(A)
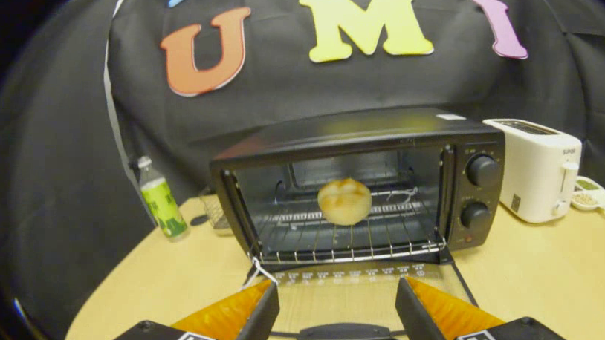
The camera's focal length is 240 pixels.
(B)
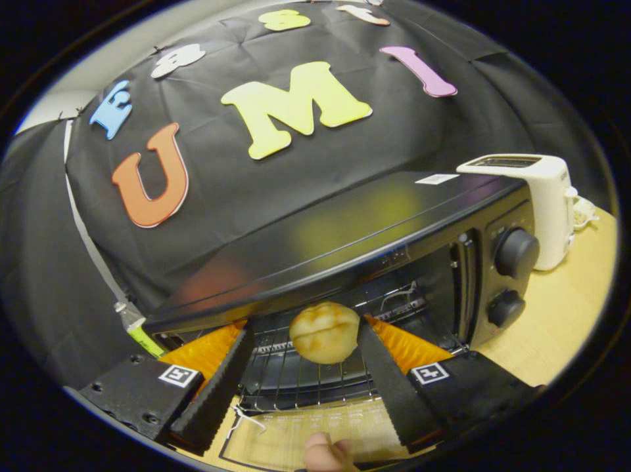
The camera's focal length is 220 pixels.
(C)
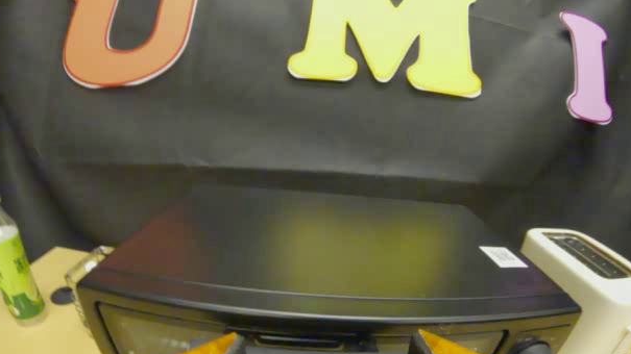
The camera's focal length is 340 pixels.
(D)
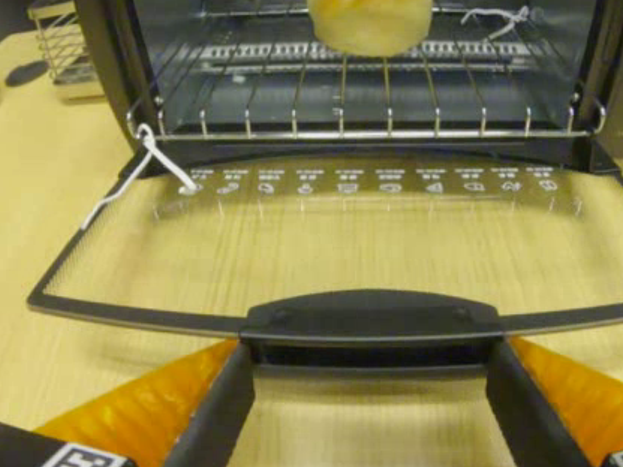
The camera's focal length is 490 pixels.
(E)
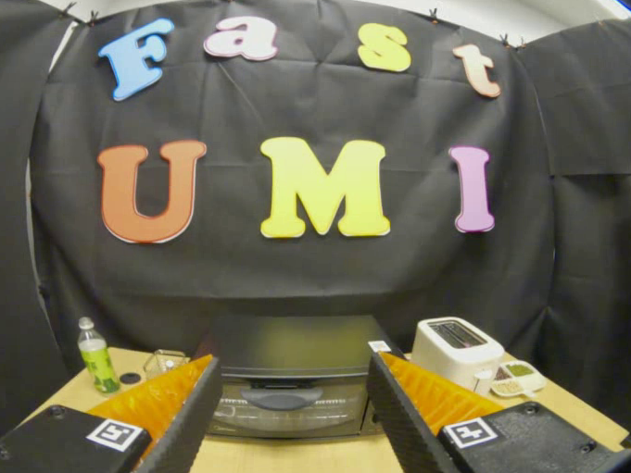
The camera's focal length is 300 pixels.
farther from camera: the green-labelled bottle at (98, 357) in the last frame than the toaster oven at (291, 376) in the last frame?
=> Yes.
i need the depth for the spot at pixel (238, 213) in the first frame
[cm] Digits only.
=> 28.3
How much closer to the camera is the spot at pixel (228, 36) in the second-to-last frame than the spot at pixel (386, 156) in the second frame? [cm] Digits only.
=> 15.0
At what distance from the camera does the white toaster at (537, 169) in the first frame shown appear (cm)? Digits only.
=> 22.6
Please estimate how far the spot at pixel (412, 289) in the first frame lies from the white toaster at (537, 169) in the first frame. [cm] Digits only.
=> 30.9
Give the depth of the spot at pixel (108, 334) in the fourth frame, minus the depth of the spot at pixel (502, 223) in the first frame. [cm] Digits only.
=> -7.9
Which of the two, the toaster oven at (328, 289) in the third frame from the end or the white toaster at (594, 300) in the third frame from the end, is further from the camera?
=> white toaster
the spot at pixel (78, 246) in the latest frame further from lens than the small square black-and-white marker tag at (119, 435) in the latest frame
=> Yes.
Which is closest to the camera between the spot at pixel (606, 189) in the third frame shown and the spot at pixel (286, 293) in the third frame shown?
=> spot at pixel (286, 293) in the third frame shown
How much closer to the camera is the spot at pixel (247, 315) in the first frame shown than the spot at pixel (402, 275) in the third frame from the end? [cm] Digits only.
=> 10.2
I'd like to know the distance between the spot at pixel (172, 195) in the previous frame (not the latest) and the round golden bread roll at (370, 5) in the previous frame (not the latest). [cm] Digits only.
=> 16.2
